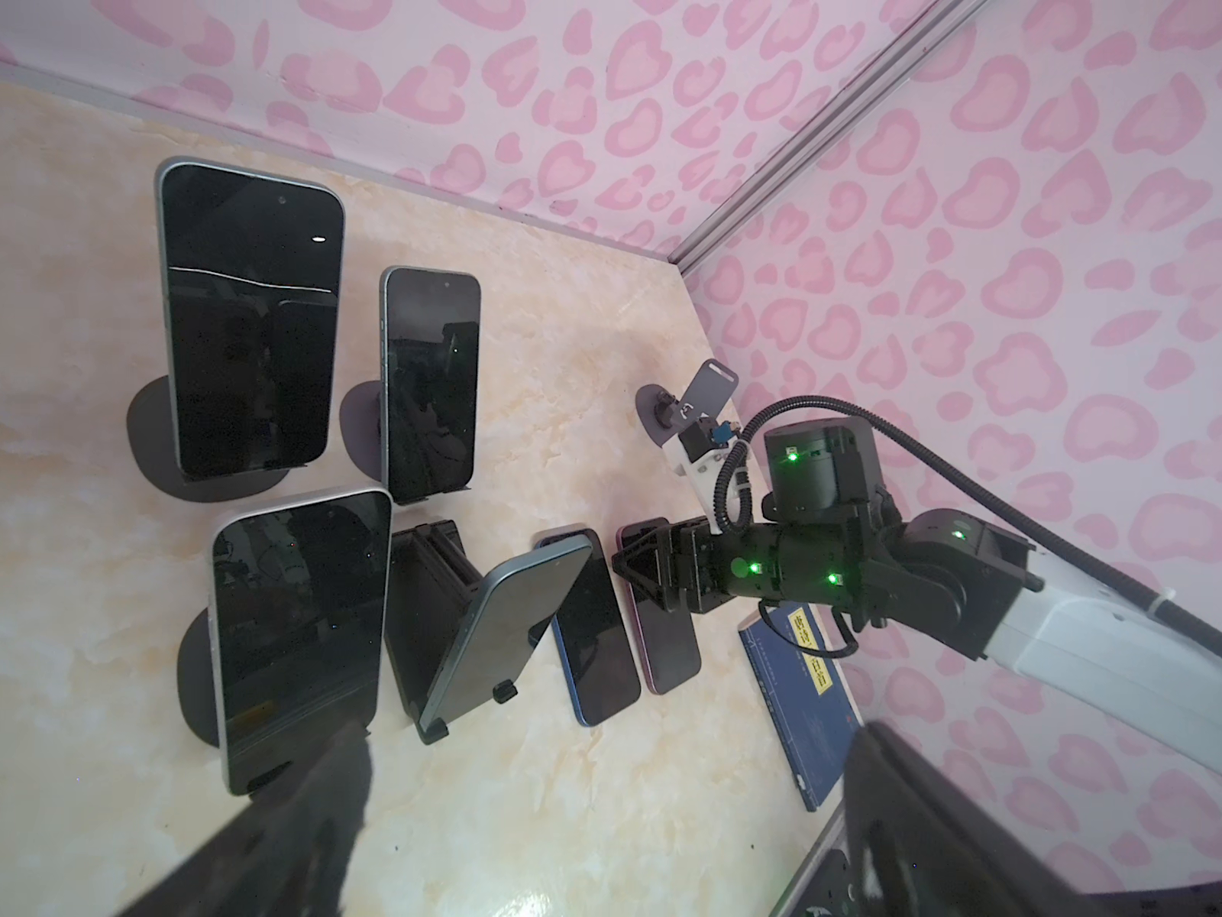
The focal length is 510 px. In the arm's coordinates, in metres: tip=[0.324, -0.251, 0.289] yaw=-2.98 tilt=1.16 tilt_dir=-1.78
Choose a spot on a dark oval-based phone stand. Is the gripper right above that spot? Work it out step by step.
Dark oval-based phone stand: at (195, 663)
Where the gripper would land: (268, 792)
Gap right in the image ≈ -0.052 m
Gap up in the image ≈ 0.055 m
Image right, in the arm's axes = (cos(yaw), sin(yaw)) = (cos(-2.98), sin(-2.98)) = (-0.987, -0.161)
Image up, in the arm's axes = (-sin(yaw), cos(yaw)) = (0.161, -0.987)
Move = gap right * image right + gap up * image up = -0.052 * (-0.987, -0.161) + 0.055 * (0.161, -0.987) = (0.060, -0.046) m
Goal = tip + move = (0.324, -0.251) + (0.060, -0.046) = (0.384, -0.297) m
Distance to move = sqrt(0.060^2 + (-0.046)^2) = 0.076 m
Lined up (within 0.02 m)? 0.076 >= 0.02, so no
